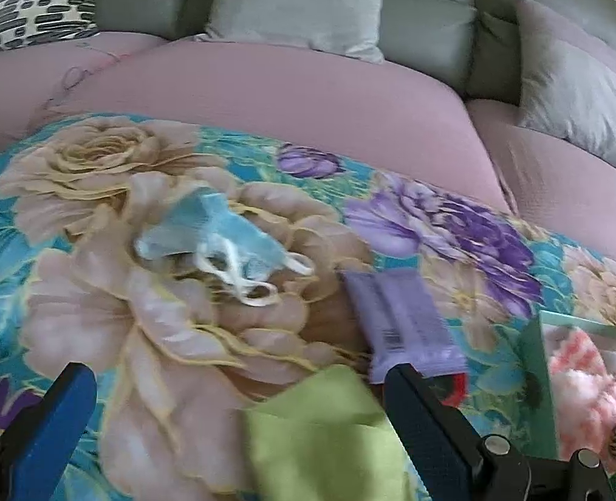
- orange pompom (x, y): not in this picture
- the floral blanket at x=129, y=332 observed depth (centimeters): 20.7
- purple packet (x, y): x=403, y=327
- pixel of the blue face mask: x=214, y=235
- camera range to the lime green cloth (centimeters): 16.2
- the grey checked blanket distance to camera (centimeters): grey checked blanket not visible
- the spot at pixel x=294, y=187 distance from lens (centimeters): 34.3
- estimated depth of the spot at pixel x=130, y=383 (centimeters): 18.8
